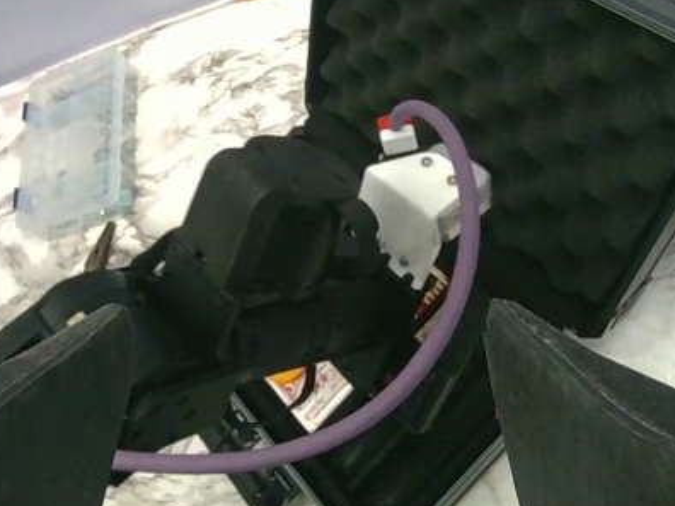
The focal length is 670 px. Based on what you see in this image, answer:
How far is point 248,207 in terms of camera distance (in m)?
0.275

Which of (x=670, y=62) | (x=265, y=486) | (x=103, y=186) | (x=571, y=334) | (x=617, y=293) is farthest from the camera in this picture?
(x=103, y=186)

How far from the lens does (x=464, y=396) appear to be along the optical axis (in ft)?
1.695

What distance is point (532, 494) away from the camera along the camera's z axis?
11.6 centimetres

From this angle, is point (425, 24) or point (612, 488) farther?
point (425, 24)

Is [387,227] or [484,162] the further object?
[484,162]

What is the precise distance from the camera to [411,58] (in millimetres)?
494

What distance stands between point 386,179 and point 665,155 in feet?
0.508

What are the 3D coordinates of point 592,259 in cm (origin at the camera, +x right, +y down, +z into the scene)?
(16.9, 0.4, 44.4)

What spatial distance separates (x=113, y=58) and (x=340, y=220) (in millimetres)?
582

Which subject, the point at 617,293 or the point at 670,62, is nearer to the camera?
the point at 670,62

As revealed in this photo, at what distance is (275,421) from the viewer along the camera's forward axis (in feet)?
1.776

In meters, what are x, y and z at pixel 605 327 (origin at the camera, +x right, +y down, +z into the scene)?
(0.175, 0.049, 0.437)

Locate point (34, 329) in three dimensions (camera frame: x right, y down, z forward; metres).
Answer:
(-0.127, 0.032, 0.280)

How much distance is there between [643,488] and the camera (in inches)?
2.94

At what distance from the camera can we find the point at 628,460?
7.8 centimetres

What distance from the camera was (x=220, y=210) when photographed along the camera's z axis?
28.5 centimetres

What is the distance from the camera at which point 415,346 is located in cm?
40.3

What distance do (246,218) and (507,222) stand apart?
0.268 m

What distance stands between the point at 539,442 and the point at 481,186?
10.19 inches

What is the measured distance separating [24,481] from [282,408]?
46.7 centimetres

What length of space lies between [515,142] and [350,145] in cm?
16.6

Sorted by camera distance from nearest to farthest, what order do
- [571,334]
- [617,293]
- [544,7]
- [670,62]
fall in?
[670,62] → [544,7] → [617,293] → [571,334]
